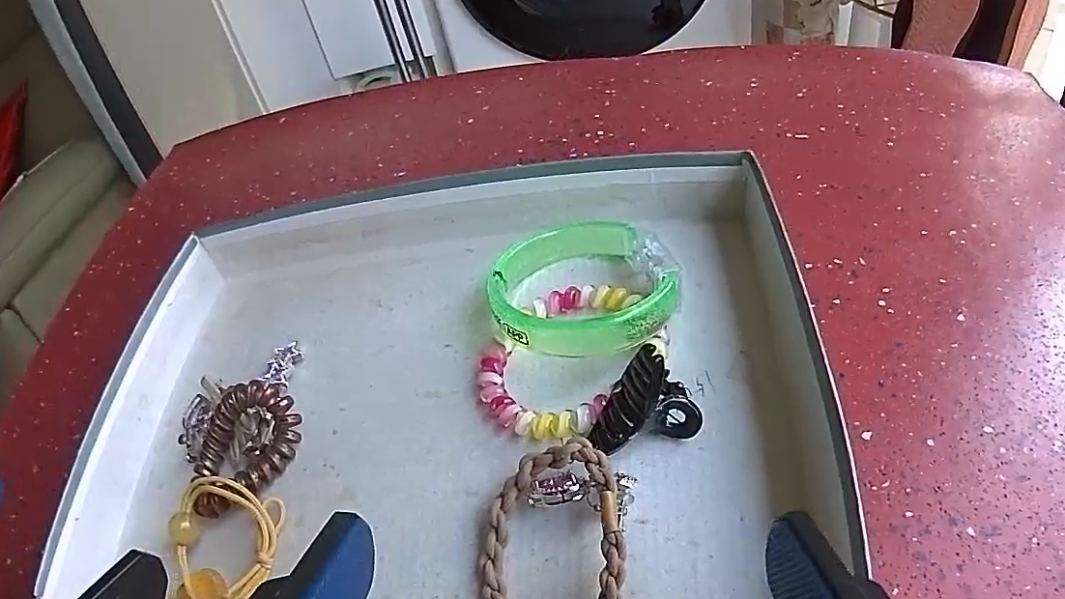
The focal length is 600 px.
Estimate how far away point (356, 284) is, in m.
0.270
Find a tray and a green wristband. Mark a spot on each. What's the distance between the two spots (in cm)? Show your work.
Tray: pixel (371, 278), depth ≈ 27.0 cm
Green wristband: pixel (586, 239), depth ≈ 25.0 cm
Difference across the image ≈ 10.2 cm
Depth difference = 27.0 - 25.0 = 2.0 cm
Total distance = √(difference across the image² + depth difference²) = √(10.2² + 2.0²) = 10.4 cm
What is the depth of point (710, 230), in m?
0.257
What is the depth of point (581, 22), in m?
1.005
